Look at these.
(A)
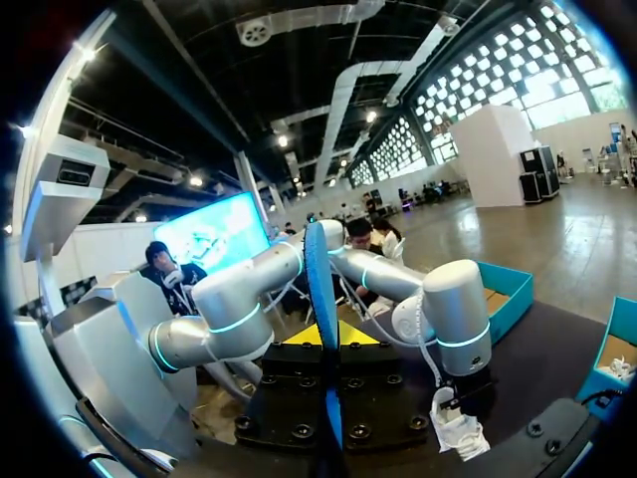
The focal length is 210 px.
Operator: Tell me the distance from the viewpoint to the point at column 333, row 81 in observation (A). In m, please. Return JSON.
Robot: {"estimate_m": 4.77}
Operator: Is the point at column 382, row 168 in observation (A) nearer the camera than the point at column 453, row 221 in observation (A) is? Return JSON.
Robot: {"estimate": false}
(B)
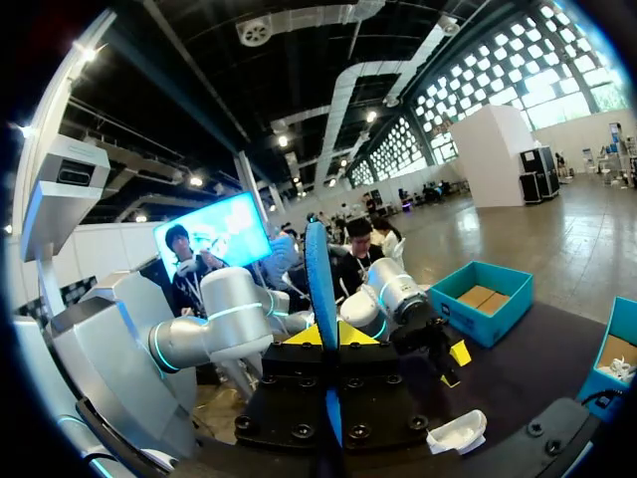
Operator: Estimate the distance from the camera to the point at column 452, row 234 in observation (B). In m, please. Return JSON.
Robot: {"estimate_m": 4.08}
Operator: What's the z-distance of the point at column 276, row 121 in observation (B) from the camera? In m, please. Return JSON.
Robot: {"estimate_m": 5.77}
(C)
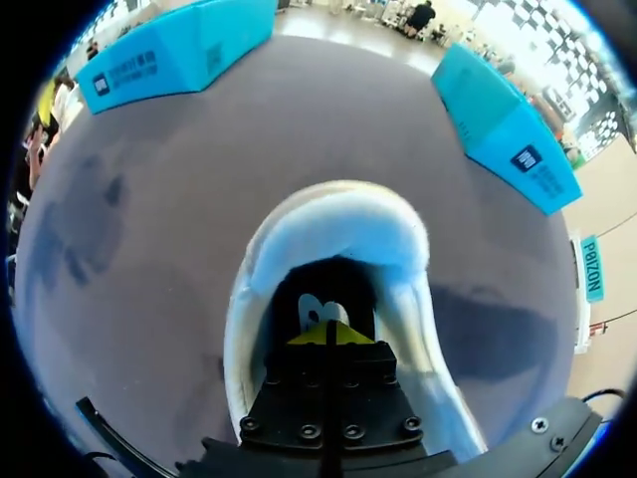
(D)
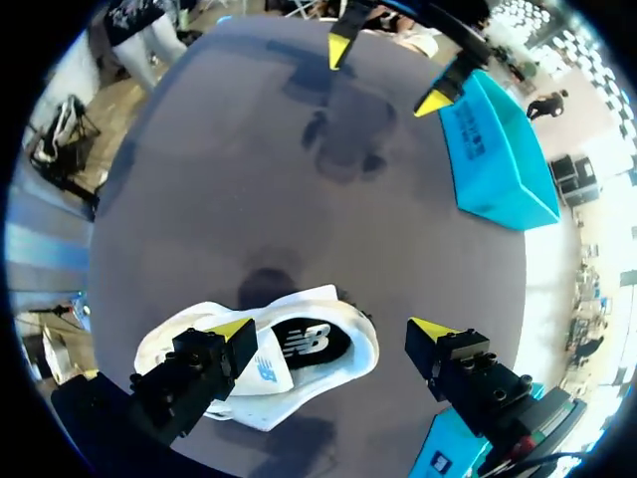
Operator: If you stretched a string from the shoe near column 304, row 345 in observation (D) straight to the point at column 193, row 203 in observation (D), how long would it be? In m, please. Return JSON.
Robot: {"estimate_m": 0.22}
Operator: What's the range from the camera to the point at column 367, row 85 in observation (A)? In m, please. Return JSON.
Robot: {"estimate_m": 5.36}
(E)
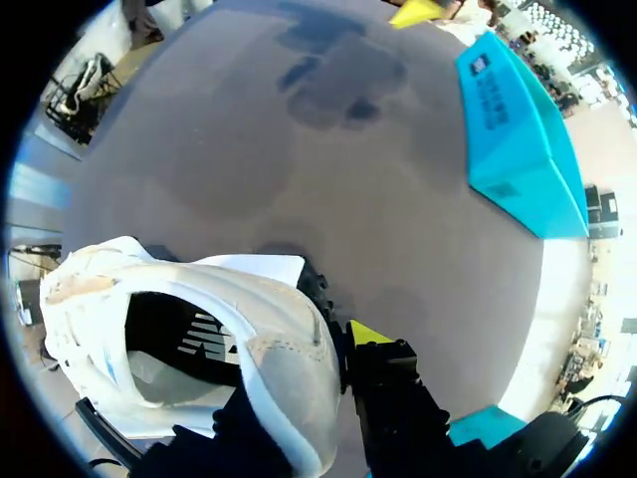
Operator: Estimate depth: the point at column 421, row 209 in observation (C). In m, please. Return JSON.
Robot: {"estimate_m": 0.20}
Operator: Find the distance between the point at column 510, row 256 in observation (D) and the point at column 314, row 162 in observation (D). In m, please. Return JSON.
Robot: {"estimate_m": 0.49}
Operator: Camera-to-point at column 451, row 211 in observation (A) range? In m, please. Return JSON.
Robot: {"estimate_m": 5.61}
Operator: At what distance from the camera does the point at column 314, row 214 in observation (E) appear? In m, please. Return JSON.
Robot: {"estimate_m": 0.21}
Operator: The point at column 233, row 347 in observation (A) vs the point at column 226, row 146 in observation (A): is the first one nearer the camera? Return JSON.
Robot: {"estimate": true}
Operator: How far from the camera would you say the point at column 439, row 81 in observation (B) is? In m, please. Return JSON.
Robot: {"estimate_m": 4.93}
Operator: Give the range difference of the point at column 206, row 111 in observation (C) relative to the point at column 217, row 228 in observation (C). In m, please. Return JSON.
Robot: {"estimate_m": 0.03}
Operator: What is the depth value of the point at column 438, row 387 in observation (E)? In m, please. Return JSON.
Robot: {"estimate_m": 0.23}
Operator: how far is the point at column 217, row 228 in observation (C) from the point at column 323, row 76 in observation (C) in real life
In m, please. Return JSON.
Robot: {"estimate_m": 0.28}
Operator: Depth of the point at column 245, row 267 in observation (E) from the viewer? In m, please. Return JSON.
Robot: {"estimate_m": 0.12}
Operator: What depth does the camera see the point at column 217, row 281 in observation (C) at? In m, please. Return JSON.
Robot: {"estimate_m": 0.14}
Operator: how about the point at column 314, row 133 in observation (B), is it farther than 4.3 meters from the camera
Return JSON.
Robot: {"estimate": true}
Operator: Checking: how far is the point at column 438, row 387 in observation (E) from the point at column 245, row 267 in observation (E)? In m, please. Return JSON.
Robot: {"estimate_m": 0.31}
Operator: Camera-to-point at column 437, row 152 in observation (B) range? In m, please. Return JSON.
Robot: {"estimate_m": 6.70}
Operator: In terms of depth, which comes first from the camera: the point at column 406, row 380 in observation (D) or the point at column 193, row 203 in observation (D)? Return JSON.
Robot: {"estimate": "point at column 193, row 203 in observation (D)"}
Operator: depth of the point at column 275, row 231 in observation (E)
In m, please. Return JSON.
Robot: {"estimate_m": 0.20}
